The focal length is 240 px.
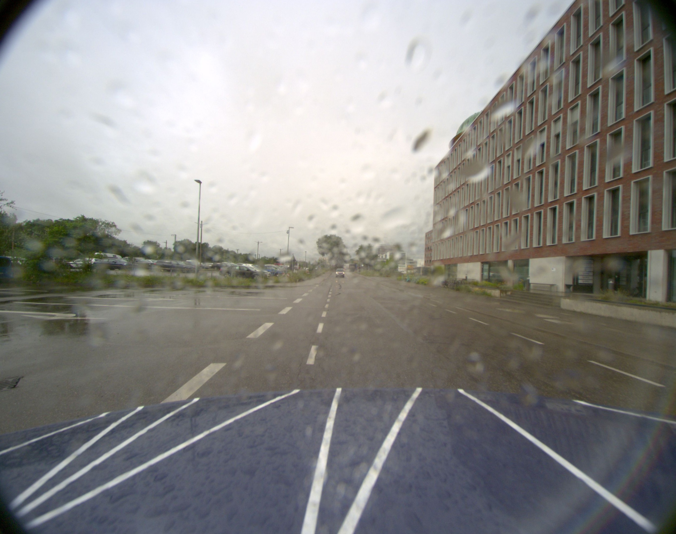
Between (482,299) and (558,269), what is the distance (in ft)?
23.6

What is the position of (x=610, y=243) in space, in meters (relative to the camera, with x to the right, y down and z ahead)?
(16.05, -1.57, 14.05)

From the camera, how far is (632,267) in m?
16.9

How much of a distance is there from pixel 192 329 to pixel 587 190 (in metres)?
23.2

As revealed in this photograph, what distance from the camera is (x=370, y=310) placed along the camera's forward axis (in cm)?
914

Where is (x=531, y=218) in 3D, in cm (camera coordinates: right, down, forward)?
(1639, -431, 2020)

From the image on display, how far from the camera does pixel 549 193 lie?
18.5 metres

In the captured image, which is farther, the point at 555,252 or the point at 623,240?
the point at 555,252

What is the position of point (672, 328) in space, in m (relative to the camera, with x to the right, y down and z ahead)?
(11.26, 2.00, 8.02)

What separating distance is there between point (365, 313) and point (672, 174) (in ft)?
55.0

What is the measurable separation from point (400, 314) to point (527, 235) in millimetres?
19631

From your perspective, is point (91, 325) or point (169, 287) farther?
point (169, 287)

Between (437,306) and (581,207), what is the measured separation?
13557 millimetres

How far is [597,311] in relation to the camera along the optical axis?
1045cm

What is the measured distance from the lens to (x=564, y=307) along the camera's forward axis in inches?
474

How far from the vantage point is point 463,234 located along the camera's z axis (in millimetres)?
32392

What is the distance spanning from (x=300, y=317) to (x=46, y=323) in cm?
704

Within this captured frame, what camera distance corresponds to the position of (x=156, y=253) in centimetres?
5774

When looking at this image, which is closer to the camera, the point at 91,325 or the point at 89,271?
the point at 91,325

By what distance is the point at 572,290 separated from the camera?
1687 cm

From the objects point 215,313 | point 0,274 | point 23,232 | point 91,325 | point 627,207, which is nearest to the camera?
point 91,325

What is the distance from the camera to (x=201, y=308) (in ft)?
31.9

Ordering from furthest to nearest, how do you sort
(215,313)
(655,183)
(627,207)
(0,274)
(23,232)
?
(23,232) → (0,274) → (627,207) → (655,183) → (215,313)
